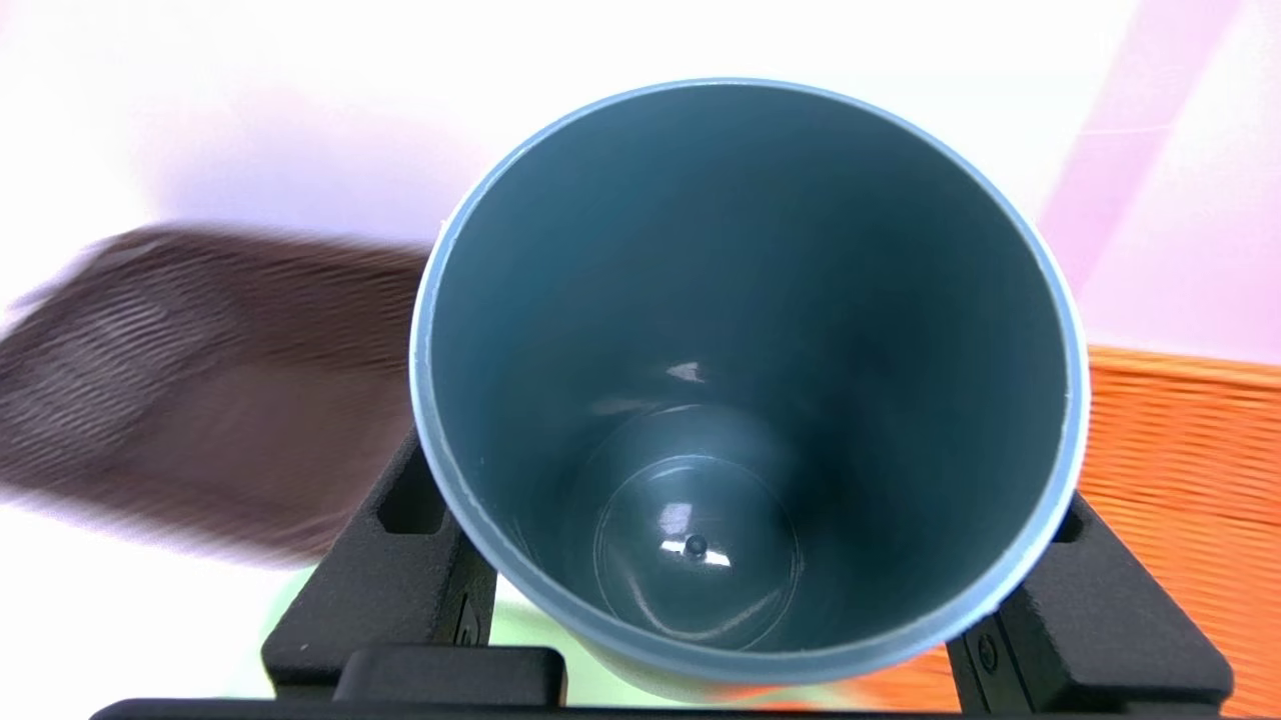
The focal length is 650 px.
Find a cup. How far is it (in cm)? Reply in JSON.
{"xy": [746, 371], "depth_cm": 14.5}
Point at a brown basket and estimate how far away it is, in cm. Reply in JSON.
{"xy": [200, 379], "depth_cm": 48.1}
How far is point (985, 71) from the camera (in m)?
0.25
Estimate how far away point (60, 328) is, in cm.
42.2
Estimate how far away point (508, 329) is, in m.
0.10
